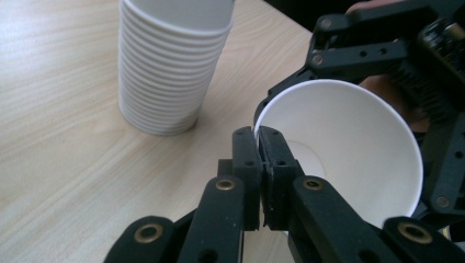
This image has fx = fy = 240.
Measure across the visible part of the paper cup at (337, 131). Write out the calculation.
Actual size: about 6.6 cm
Edges: (284, 90), (419, 195)
Size in the image = sqrt((419 - 284)^2 + (195 - 90)^2) = 171 px
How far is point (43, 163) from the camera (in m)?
0.162
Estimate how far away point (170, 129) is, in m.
0.205
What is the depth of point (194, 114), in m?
0.211
